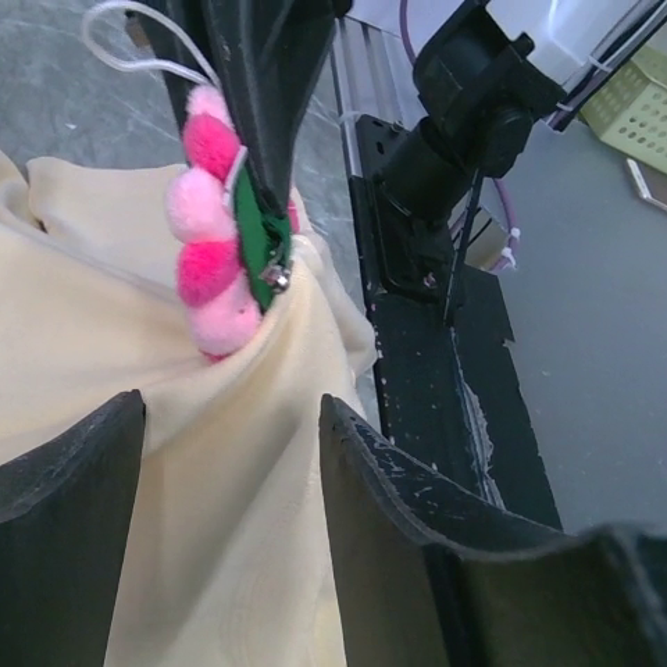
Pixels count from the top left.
Someone facing the camera is told to glance toward the brooch at x=214, y=229. With 12 o'clock straight ahead, should they glance nearer 3 o'clock or 9 o'clock?
Answer:
3 o'clock
Gust hitting the brooch at x=214, y=229 on its outward-facing side: would it move right or left in the photo?
Answer:
right
